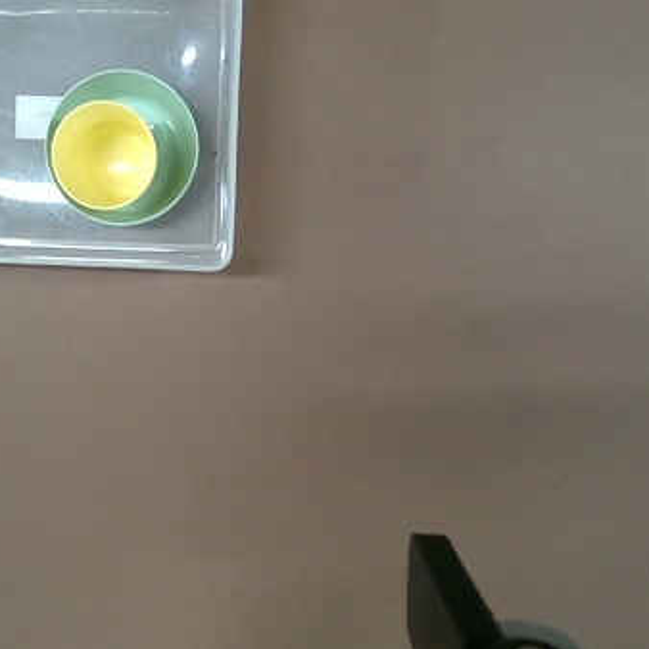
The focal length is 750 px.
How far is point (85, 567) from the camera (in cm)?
64.8
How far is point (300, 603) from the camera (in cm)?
64.9
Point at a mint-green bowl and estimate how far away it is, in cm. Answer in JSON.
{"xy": [125, 87], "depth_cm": 57.9}
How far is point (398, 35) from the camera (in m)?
0.608
